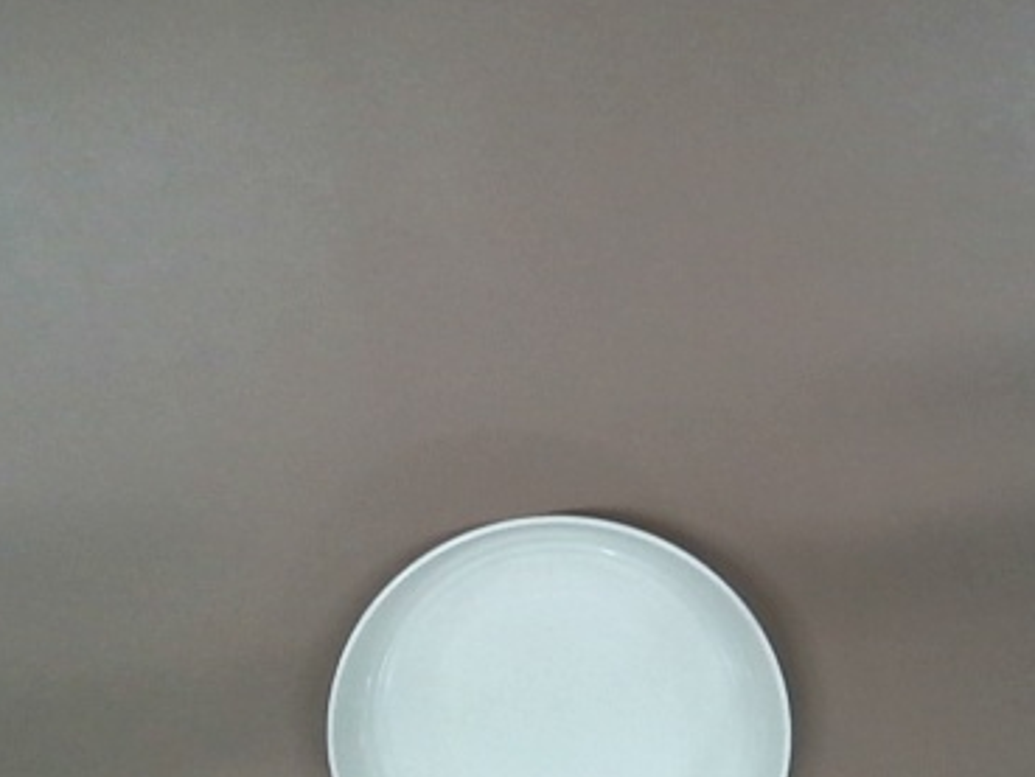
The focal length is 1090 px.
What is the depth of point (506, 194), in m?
0.449
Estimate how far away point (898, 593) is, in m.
0.471
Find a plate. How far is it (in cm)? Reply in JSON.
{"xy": [562, 711], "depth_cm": 47.7}
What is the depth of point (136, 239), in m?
0.455
